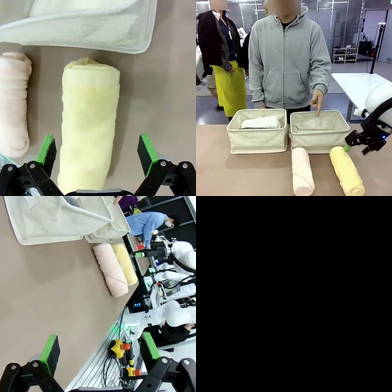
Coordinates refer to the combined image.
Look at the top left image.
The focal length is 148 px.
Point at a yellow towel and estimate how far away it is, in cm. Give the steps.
Pixel: (89, 126)
Edge pixels: (61, 124), (115, 127)
Size in the image = sqrt((115 - 61)^2 + (127 - 124)^2) = 54 px
Actual size ≈ 7.2 cm
Depth = focal length * actual size / size in the image = 148 * 7.2 / 54 = 19.7 cm
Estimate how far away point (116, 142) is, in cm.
23.9
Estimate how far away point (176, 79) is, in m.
0.195
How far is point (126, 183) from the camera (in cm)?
24.3
